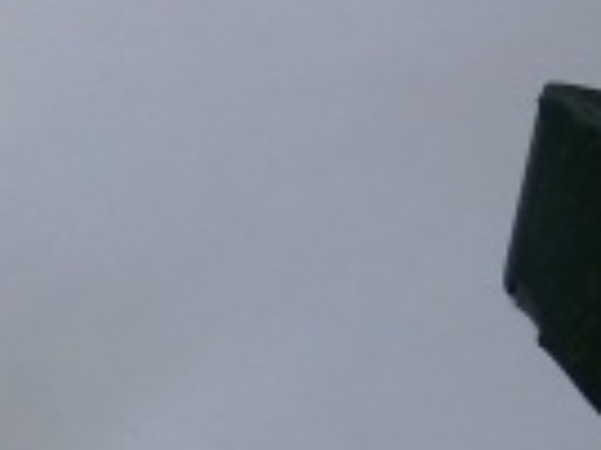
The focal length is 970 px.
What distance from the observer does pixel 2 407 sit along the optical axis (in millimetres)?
281

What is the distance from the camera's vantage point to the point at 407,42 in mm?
441

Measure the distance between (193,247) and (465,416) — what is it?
0.342 feet

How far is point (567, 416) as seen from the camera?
33.3 centimetres

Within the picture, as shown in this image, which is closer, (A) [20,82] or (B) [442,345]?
(B) [442,345]

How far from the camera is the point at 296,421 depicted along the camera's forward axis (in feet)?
1.001

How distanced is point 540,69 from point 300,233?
0.158m

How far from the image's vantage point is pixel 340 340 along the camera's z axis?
1.078 feet

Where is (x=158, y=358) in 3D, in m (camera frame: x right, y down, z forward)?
(-0.046, 0.043, 0.306)

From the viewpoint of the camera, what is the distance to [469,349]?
0.340 meters

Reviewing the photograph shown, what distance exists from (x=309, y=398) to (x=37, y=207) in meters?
0.114

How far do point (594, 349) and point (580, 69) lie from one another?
37.3 centimetres

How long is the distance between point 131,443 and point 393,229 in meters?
0.133

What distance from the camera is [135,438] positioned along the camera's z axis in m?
0.286

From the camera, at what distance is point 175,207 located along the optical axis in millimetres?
348

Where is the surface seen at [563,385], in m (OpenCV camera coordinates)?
(0.084, 0.053, 0.341)

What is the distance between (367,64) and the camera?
425mm

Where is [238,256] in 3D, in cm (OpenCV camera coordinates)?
(-2.3, 1.1, 34.0)

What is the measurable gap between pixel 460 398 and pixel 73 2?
228mm
